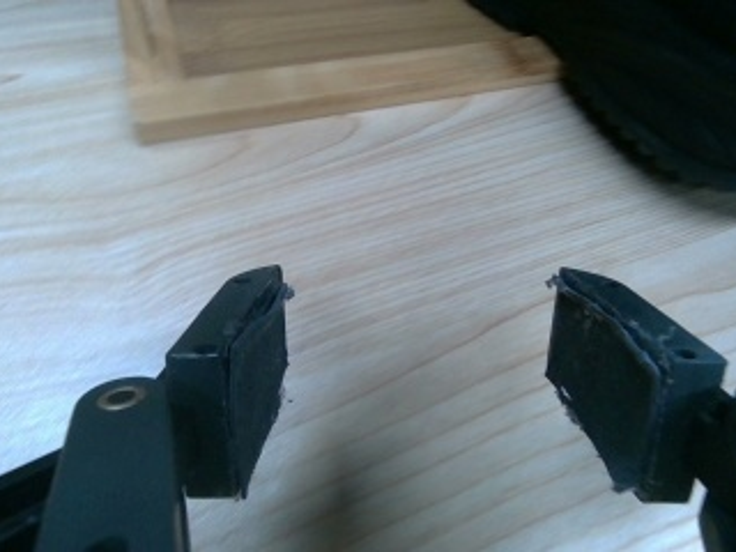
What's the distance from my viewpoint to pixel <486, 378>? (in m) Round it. Seen from the camera, pixel <486, 378> lies at a depth of 0.14 m.
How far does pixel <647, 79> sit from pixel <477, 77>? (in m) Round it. From pixel <477, 77> to pixel <647, 79> it is 0.06 m.
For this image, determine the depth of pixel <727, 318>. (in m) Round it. Relative to the camera, pixel <727, 318> sits at a depth of 0.16 m.
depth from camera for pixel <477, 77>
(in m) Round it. Along the camera's viewing axis, pixel <477, 77> is 0.20 m out.
